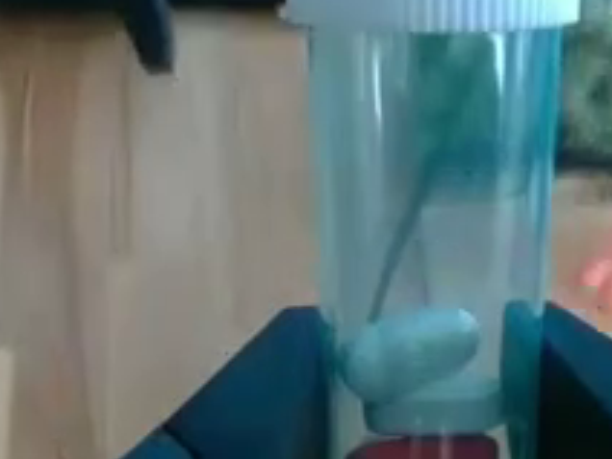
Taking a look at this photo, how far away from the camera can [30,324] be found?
46.7cm

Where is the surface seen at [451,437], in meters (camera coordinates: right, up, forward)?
(0.014, -0.020, 0.090)

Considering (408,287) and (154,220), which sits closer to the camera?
(408,287)

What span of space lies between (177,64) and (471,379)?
497 mm

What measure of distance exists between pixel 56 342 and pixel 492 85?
0.412 m

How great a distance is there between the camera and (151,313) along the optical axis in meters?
0.482

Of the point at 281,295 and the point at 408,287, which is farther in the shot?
the point at 281,295

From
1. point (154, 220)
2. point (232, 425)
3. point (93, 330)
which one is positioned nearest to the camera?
point (232, 425)

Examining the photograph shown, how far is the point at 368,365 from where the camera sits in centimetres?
9.0

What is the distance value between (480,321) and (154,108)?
0.475 m

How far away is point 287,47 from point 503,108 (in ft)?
1.692

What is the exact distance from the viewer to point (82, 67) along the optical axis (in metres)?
0.549

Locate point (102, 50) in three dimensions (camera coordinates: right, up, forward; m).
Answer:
(-0.121, 0.107, 0.557)

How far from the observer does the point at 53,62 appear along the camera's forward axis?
0.547 m

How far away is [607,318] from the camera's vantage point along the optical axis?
0.356m

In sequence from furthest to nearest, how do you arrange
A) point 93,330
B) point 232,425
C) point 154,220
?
1. point 154,220
2. point 93,330
3. point 232,425

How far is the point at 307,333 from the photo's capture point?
0.097 metres

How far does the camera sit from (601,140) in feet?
1.507

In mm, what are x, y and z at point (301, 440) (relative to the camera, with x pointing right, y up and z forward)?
(0, -18, 81)

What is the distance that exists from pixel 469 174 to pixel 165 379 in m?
0.399

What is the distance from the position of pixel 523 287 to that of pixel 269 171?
0.453m

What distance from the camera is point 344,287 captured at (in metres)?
0.091
